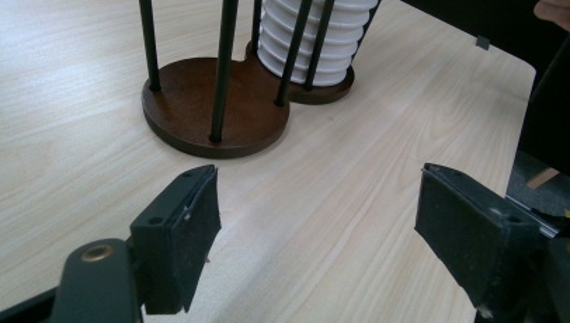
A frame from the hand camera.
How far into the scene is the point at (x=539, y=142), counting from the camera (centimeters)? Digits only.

123.0

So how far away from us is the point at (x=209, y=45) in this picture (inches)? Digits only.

11.7

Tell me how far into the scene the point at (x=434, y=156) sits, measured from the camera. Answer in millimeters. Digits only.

261

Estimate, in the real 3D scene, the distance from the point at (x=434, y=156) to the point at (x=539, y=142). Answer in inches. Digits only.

52.7

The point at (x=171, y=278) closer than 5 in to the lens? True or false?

true

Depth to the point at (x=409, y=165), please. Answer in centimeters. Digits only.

24.5

